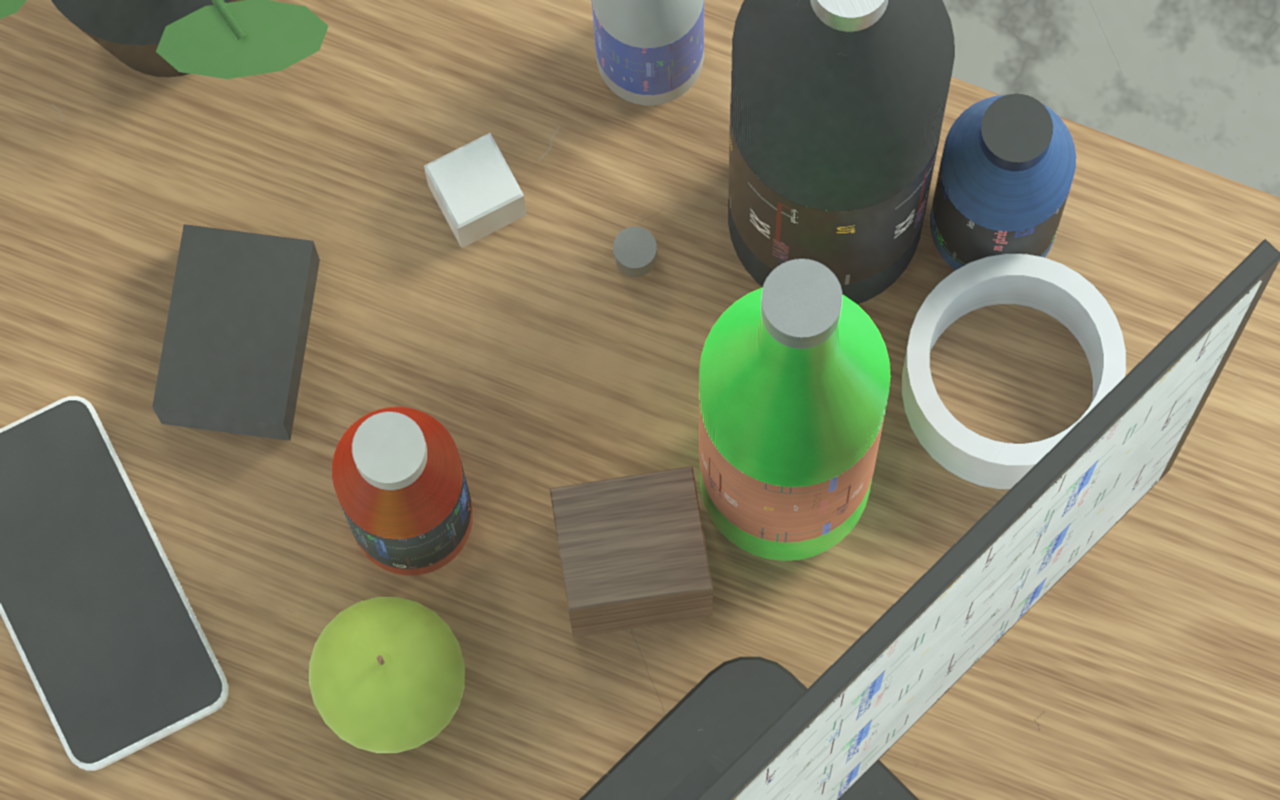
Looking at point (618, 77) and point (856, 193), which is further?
point (618, 77)

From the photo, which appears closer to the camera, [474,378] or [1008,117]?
[1008,117]

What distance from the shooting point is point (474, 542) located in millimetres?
1734

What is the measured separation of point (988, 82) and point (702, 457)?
1088 millimetres

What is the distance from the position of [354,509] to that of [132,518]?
139mm

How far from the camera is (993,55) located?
270.2 cm

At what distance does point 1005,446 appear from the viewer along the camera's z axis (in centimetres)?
169.1

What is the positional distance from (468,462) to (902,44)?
0.341 metres

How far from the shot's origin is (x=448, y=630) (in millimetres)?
1684

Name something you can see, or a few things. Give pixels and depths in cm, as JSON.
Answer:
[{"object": "phone", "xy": [95, 593], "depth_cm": 172.2}, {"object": "cube", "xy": [475, 190], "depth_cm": 173.8}]

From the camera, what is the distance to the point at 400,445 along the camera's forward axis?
1608mm

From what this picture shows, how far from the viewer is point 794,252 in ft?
5.503

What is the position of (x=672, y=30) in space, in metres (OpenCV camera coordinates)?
(0.014, -0.160, 1.690)

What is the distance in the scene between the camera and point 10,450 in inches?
68.45

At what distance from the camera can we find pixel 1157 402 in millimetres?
1327

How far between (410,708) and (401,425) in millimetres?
131

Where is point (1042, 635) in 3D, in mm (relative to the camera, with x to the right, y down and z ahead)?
(177, 103, 1720)
